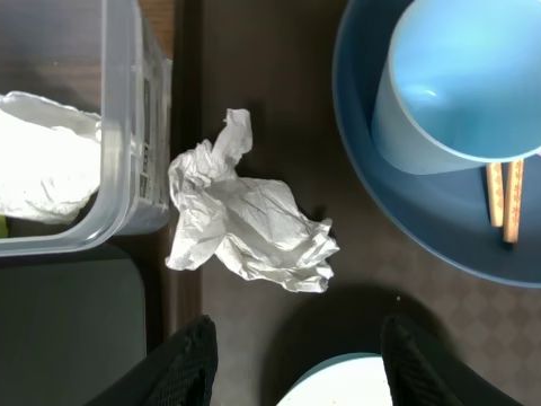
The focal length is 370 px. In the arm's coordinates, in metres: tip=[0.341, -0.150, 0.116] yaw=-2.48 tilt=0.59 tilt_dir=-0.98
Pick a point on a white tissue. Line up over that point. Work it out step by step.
White tissue: at (16, 167)
Spot straight below the gripper: (285, 292)
Gap right in the image ~ -0.138 m
Gap up in the image ~ 0.063 m
Image right, in the arm's axes = (cos(yaw), sin(yaw)) = (cos(-2.48), sin(-2.48)) = (-0.789, -0.614)
Image up, in the arm's axes = (-sin(yaw), cos(yaw)) = (0.614, -0.789)
Move = gap right * image right + gap up * image up = -0.138 * (-0.789, -0.614) + 0.063 * (0.614, -0.789) = (0.148, 0.035) m
New position = tip + move = (0.341, -0.150) + (0.148, 0.035) = (0.489, -0.115) m
Length of the move = sqrt(0.148**2 + 0.035**2) = 0.152 m
Lined up already (within 0.02 m)? 0.152 >= 0.02, so no
